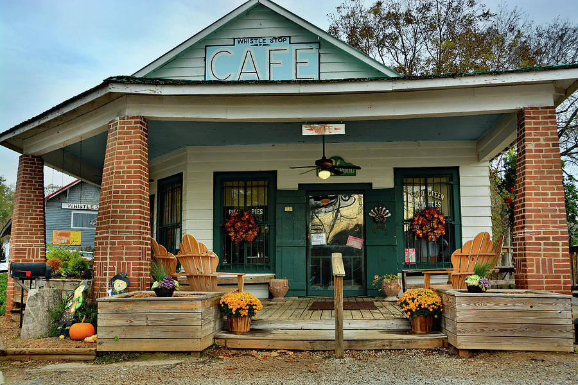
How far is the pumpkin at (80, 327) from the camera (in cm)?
562.1
